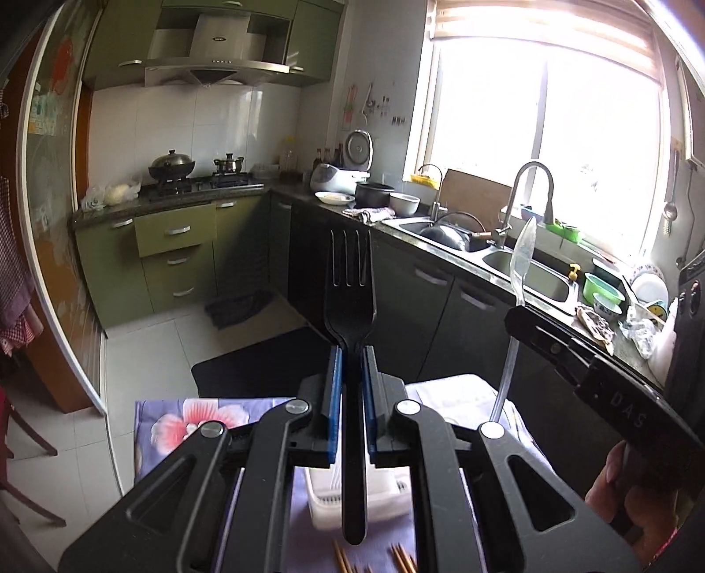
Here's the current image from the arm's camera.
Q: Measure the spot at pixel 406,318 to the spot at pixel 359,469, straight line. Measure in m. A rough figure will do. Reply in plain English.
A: From the spot at pixel 406,318 to the spot at pixel 359,469 it is 0.96 metres.
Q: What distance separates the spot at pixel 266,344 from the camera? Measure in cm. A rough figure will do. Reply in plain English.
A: The distance between the lens and the spot at pixel 266,344 is 151 centimetres.
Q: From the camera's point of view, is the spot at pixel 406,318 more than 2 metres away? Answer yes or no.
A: no
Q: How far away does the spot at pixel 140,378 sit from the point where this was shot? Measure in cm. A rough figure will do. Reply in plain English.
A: The z-distance from the camera to the spot at pixel 140,378 is 108 centimetres.
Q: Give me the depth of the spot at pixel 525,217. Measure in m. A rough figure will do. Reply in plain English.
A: The spot at pixel 525,217 has a depth from the camera of 1.04 metres.
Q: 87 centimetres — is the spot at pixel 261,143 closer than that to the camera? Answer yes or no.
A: no
